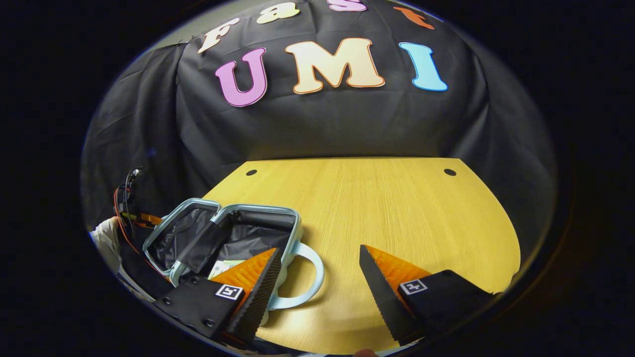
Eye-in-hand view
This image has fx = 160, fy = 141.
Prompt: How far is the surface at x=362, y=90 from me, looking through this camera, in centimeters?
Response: 52.3 cm.

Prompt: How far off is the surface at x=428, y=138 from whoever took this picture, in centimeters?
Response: 58.5 cm.

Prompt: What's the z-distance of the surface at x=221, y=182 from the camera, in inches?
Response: 26.3 in.

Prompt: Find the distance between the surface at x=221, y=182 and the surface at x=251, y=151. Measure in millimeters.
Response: 233 mm.

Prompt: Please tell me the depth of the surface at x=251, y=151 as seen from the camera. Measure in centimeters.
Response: 74.0 cm.

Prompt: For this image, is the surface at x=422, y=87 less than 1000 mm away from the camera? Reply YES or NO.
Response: YES.

